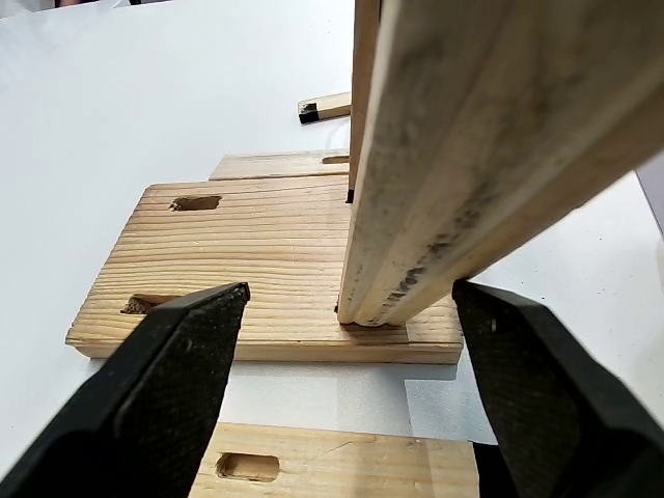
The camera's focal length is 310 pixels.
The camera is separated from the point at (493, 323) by 7.3 cm.
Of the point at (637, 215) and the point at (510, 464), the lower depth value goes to the point at (510, 464).
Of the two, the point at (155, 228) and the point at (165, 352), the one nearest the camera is the point at (165, 352).
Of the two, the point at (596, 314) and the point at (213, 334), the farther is the point at (596, 314).
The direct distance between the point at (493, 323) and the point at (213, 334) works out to 6.7 cm.
